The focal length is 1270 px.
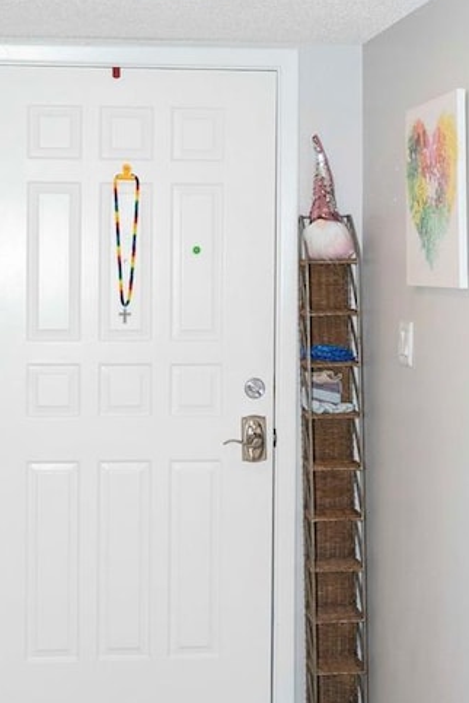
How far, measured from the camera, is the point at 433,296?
3.45 m

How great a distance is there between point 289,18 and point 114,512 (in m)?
1.64

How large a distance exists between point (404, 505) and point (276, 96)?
137 centimetres

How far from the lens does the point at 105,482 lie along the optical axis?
411cm

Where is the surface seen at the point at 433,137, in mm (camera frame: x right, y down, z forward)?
(522, -561, 3351)

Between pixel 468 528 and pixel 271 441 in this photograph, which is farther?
pixel 271 441

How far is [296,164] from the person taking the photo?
411cm

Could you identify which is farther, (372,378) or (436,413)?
(372,378)

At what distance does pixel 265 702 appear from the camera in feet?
13.9

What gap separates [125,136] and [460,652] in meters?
1.88

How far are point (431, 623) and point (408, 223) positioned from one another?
110 cm

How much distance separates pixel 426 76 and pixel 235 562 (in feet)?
5.53

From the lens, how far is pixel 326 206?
13.3 ft

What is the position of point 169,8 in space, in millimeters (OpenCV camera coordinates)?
(-180, -955, 3505)

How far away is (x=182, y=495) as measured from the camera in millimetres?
4158

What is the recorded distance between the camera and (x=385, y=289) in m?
3.91

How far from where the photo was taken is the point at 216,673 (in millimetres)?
4207

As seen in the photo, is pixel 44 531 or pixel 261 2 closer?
pixel 261 2

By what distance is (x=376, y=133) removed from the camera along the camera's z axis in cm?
399

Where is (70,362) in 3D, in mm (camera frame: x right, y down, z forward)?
(-525, 35, 4071)

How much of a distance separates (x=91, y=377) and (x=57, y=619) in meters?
0.78
